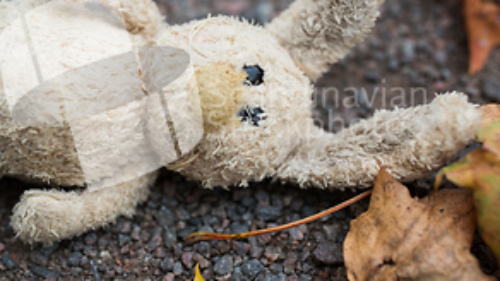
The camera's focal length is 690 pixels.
From the viewpoint of this photo, the dirty plush toy is 237 mm away.
The leaf stem at column 273, row 228 is at a depth of 262 mm.
As far as I can tell, pixel column 60, row 134 is 233 mm from the camera.
